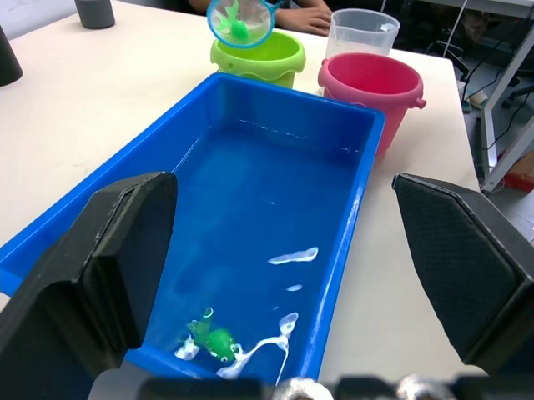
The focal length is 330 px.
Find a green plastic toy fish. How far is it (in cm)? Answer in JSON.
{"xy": [218, 341], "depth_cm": 18.4}
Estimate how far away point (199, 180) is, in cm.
30.5
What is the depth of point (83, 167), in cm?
32.6
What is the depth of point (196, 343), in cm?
18.4
